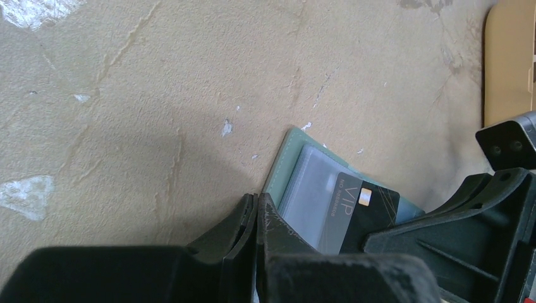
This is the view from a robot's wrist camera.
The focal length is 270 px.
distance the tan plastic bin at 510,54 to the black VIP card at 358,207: 255 millimetres
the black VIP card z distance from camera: 182 millimetres
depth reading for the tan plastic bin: 280 millimetres
